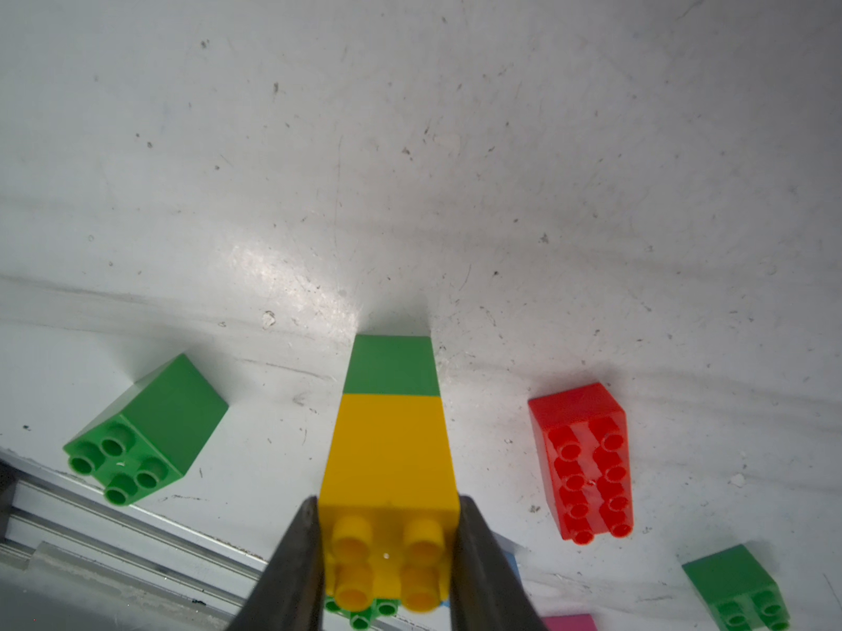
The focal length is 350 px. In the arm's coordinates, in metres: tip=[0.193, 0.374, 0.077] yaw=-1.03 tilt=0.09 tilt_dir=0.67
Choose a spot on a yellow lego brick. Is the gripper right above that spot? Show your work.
Yellow lego brick: at (390, 494)
Going straight down, the gripper lands at: (391, 518)
Error right in the picture: about -0.001 m
Error up in the picture: about 0.011 m
Picture right, in the arm's axes = (cos(yaw), sin(yaw)) = (cos(-1.03), sin(-1.03)) = (0.515, -0.857)
Picture up, in the arm's axes = (-sin(yaw), cos(yaw)) = (0.857, 0.515)
Move = error right * picture right + error up * picture up = -0.001 * (0.515, -0.857) + 0.011 * (0.857, 0.515) = (0.009, 0.007) m
New position = tip + move = (0.193, 0.374) + (0.009, 0.007) = (0.202, 0.381) m
Length of the move = sqrt(0.009^2 + 0.007^2) = 0.011 m
Lined up (within 0.02 m)? 0.011 < 0.02, so yes
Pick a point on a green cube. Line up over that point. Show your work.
Green cube: at (141, 443)
Going straight down, the gripper lands at: (391, 518)
Error right in the picture: about -0.088 m
Error up in the picture: about -0.002 m
Picture right, in the arm's axes = (cos(yaw), sin(yaw)) = (cos(-1.03), sin(-1.03)) = (0.515, -0.857)
Picture up, in the arm's axes = (-sin(yaw), cos(yaw)) = (0.857, 0.515)
Move = error right * picture right + error up * picture up = -0.088 * (0.515, -0.857) + (-0.002) * (0.857, 0.515) = (-0.047, 0.074) m
New position = tip + move = (0.193, 0.374) + (-0.047, 0.074) = (0.146, 0.448) m
Length of the move = sqrt((-0.047)^2 + 0.074^2) = 0.088 m
Lined up before moving (within 0.02 m)? 0.088 >= 0.02, so no
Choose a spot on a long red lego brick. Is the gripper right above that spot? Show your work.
Long red lego brick: at (579, 419)
Going straight down, the gripper lands at: (391, 518)
Error right in the picture: about 0.073 m
Error up in the picture: about -0.004 m
Picture right, in the arm's axes = (cos(yaw), sin(yaw)) = (cos(-1.03), sin(-1.03)) = (0.515, -0.857)
Picture up, in the arm's axes = (-sin(yaw), cos(yaw)) = (0.857, 0.515)
Move = error right * picture right + error up * picture up = 0.073 * (0.515, -0.857) + (-0.004) * (0.857, 0.515) = (0.034, -0.065) m
New position = tip + move = (0.193, 0.374) + (0.034, -0.065) = (0.227, 0.309) m
Length of the move = sqrt(0.034^2 + (-0.065)^2) = 0.073 m
Lined up (within 0.02 m)? 0.073 >= 0.02, so no
